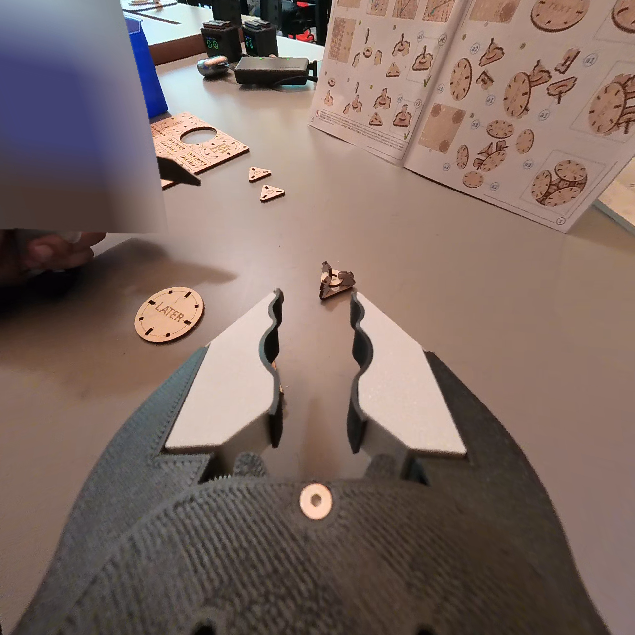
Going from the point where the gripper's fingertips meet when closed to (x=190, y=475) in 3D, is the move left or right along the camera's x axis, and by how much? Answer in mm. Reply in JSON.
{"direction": "left", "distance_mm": 27}

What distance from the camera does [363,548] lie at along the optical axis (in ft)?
0.144

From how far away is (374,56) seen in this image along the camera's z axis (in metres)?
0.305

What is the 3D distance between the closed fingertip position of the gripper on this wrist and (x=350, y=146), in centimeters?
29.8

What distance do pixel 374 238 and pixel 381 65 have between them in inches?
8.57

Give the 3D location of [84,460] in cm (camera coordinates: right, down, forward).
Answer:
(-13.8, 8.5, 15.8)

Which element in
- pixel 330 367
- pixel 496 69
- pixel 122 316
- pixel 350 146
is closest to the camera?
pixel 330 367

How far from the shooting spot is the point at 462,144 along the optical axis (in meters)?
0.272

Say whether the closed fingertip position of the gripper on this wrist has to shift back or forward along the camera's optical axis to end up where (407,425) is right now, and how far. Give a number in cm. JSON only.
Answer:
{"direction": "back", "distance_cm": 8.5}

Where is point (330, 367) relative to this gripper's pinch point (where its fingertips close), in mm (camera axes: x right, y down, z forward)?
(9, 49, 31)

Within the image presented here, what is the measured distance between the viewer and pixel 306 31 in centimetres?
222.2

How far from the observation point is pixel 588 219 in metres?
0.255

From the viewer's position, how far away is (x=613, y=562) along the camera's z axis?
12.4cm

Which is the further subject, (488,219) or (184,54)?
(184,54)

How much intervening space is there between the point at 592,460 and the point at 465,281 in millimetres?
134

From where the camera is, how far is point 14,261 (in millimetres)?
209

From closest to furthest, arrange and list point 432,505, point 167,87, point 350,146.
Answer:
1. point 432,505
2. point 350,146
3. point 167,87

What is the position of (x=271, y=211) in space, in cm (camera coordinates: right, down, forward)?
(-4.9, -11.3, 28.5)

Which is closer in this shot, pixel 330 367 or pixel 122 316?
pixel 330 367

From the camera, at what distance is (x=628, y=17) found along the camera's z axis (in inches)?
7.26

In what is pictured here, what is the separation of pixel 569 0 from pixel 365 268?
0.244 metres

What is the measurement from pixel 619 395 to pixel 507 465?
17.9cm

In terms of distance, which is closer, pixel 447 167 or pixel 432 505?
pixel 432 505

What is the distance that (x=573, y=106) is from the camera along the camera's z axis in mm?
215

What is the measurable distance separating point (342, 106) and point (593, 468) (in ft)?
1.423

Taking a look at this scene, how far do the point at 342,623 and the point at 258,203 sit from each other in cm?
31.5

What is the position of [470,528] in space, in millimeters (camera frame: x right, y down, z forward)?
(27, 37, 46)
